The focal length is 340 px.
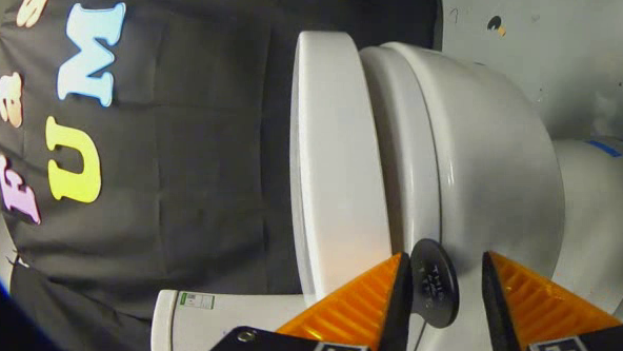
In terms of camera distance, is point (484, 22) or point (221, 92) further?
point (221, 92)

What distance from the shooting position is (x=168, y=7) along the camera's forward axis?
35.02 inches

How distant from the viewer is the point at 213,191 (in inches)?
40.62

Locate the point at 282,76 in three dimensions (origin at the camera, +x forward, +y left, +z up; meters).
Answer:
(0.951, 0.094, 0.311)

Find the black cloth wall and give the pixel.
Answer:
(218, 120)

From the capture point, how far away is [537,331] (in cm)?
7.3

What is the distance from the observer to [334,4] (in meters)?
0.897

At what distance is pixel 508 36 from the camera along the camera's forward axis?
512 mm

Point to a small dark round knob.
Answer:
(434, 281)

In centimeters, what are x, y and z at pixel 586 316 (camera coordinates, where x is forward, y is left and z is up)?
(7.0, -7.2, -5.4)

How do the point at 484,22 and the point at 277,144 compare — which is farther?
the point at 277,144

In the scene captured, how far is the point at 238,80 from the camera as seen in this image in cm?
95.0

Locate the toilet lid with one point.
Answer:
(328,162)

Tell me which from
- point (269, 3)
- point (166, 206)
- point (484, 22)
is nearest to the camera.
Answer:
point (484, 22)

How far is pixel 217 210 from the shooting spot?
1048mm

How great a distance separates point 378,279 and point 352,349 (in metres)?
0.049

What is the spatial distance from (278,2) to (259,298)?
86.2cm

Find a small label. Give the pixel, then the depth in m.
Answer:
(198, 300), 0.476 m

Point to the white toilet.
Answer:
[460, 162]

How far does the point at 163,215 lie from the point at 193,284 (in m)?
0.276

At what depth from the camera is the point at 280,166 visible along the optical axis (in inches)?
40.17

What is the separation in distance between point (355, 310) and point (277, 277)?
1071 mm
